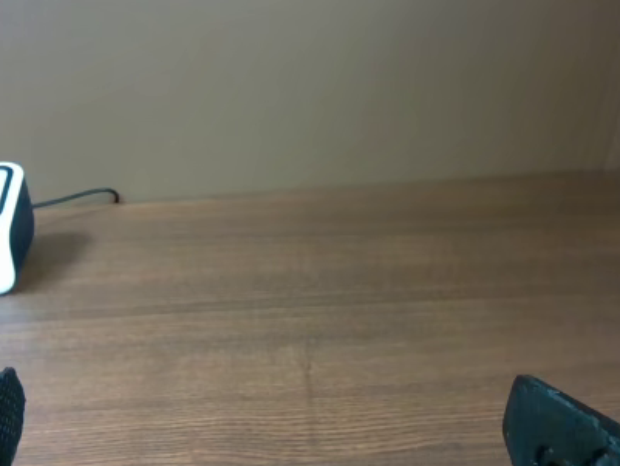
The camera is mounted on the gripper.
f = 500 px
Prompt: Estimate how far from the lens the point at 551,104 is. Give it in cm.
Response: Maybe 63.8 cm.

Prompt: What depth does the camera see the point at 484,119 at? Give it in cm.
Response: 63.4 cm from the camera.

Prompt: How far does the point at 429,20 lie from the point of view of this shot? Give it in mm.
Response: The camera is 565 mm from the point at 429,20.

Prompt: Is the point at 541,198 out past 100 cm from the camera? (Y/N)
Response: N

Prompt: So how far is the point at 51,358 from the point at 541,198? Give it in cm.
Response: 54.4 cm

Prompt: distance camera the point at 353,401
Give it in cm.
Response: I'd say 33.3 cm.

